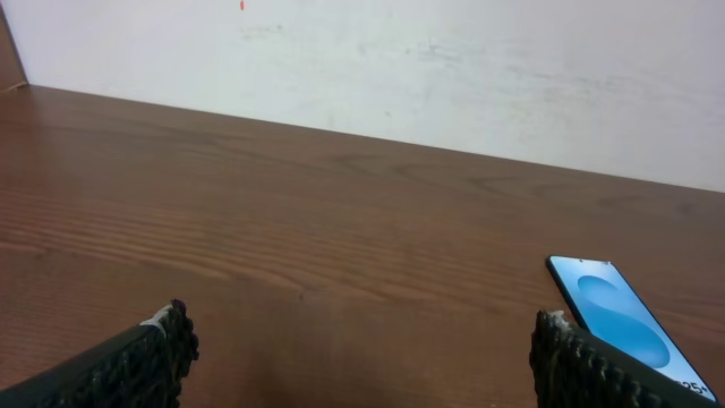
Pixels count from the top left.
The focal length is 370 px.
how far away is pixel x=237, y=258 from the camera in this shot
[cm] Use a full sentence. In this image, the depth of pixel x=237, y=258 is roughly 33.4 cm.
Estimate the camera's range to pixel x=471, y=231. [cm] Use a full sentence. The depth at pixel x=471, y=231 is 42.3 cm.
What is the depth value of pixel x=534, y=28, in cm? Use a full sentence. The z-distance from the camera to pixel x=534, y=28 is 51.6 cm.
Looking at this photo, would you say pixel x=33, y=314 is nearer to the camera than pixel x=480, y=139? Yes.
